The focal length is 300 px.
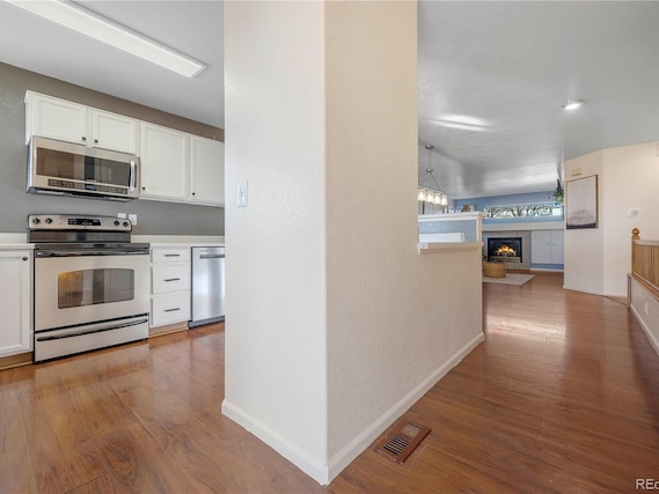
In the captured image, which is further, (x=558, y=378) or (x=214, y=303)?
(x=214, y=303)

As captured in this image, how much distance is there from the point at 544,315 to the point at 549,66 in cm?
276

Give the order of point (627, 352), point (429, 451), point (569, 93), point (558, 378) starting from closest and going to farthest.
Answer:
point (429, 451), point (558, 378), point (627, 352), point (569, 93)

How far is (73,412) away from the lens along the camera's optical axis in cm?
168

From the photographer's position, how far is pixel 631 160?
4562 millimetres

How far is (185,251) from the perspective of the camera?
10.6ft

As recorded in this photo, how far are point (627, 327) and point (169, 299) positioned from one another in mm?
4743

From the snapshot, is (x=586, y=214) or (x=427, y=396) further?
(x=586, y=214)

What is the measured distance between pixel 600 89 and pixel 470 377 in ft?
10.6

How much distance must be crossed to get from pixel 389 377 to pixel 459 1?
236 cm

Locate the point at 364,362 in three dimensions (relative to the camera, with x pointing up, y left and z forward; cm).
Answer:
(-53, -16, 134)

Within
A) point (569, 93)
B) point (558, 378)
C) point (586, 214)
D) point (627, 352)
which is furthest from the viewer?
point (586, 214)

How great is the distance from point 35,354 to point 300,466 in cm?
243

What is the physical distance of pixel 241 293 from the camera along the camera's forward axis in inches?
60.5

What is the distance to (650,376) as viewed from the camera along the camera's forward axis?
1.91 m

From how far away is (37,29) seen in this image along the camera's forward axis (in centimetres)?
219

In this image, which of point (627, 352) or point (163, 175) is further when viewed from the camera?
point (163, 175)

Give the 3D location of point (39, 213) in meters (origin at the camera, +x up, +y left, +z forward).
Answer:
(0.30, 2.58, 2.75)

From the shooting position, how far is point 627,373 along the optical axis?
198 centimetres

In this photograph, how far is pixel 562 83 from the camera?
2.84 metres

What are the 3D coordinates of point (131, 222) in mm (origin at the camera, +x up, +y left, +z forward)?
(263, 2131, 3282)

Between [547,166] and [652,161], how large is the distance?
1.58 metres

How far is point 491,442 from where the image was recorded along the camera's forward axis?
4.39ft
